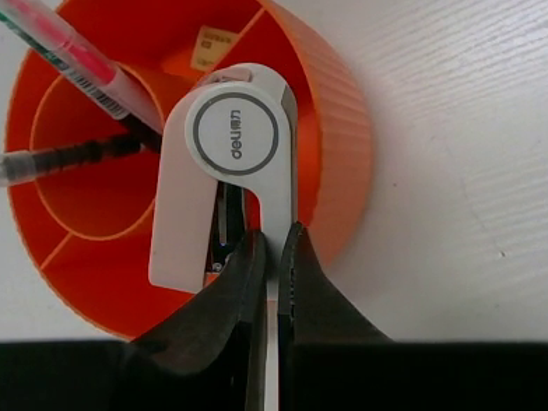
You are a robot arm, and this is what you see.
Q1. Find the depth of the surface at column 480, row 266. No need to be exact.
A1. 253 millimeters

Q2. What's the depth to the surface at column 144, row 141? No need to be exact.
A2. 217 millimeters

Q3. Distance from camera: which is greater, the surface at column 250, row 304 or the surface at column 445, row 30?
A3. The surface at column 445, row 30

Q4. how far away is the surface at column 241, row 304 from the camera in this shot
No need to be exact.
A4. 94 millimeters

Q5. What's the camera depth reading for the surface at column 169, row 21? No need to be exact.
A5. 258 millimeters

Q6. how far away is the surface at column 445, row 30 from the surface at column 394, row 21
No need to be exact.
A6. 25 millimeters

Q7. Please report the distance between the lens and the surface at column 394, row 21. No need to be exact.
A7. 262 millimeters

